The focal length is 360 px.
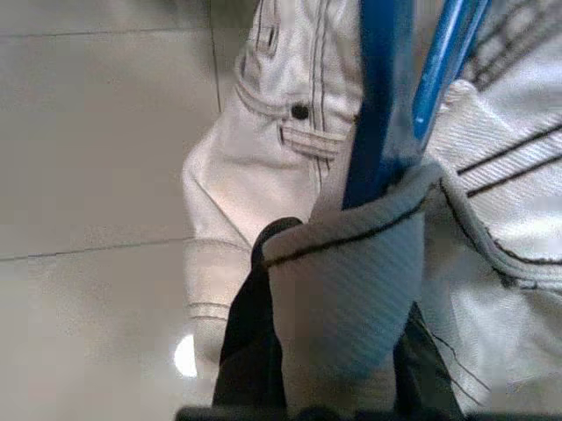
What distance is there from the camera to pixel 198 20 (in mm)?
933

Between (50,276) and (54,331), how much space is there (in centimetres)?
10.5

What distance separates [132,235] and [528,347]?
72.8cm

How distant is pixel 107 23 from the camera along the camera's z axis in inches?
35.22

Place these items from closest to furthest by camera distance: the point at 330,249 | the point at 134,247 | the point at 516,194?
the point at 330,249 < the point at 516,194 < the point at 134,247

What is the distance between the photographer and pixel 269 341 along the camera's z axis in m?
0.063

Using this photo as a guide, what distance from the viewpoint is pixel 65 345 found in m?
0.652

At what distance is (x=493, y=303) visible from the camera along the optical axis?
0.109 metres

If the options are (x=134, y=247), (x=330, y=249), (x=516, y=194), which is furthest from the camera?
(x=134, y=247)

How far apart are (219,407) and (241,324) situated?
14 mm

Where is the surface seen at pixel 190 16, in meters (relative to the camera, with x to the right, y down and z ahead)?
(-0.248, -0.517, 0.934)

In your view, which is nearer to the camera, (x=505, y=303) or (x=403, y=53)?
(x=403, y=53)

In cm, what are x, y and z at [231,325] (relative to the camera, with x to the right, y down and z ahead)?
(-1.0, 2.2, 6.9)

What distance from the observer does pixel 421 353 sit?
64mm

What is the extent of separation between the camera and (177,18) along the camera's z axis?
3.037 ft

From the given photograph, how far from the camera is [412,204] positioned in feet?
0.184

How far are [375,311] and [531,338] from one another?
0.316 feet

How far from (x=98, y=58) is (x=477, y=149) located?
3.220ft

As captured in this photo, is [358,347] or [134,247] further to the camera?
[134,247]

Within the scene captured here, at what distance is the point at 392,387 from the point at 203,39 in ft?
3.296

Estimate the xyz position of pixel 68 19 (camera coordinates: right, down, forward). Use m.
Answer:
(-0.540, -0.482, 0.884)

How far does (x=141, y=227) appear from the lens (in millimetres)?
739

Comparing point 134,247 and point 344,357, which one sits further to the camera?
point 134,247
